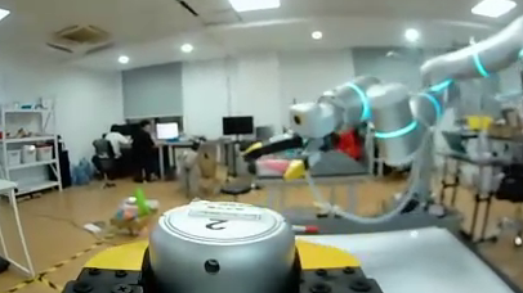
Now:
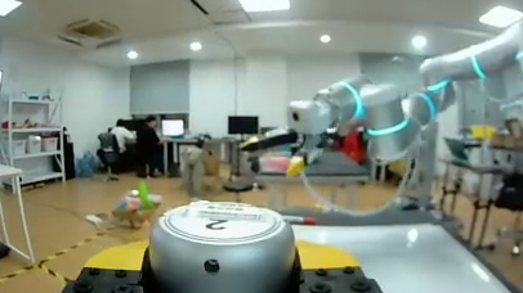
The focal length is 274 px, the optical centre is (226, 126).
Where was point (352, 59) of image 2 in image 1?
[344, 54]
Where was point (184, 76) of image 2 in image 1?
[177, 78]
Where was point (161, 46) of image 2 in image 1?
[152, 50]
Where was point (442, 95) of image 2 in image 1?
[446, 95]
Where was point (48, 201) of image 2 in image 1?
[45, 211]
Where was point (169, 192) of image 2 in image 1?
[166, 196]
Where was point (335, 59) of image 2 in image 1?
[327, 55]
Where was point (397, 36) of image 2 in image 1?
[389, 30]
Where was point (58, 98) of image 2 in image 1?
[51, 106]
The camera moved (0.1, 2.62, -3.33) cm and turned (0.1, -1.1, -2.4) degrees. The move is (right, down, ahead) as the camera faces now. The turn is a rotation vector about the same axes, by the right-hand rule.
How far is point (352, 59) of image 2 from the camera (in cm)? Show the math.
Match in image 1: (344, 54)
Lens distortion: too large to triangulate
Depth by eye ≈ 465.4 cm
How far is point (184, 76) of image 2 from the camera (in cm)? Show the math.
Match in image 1: (177, 78)
Lens distortion: small
With the camera's turn undone = (177, 78) rotated by (-0.1, 1.1, 2.4) degrees = (184, 77)
Parallax in y = 77 − 76 = 1 px, too small to triangulate
Depth by eye ≈ 530.9 cm
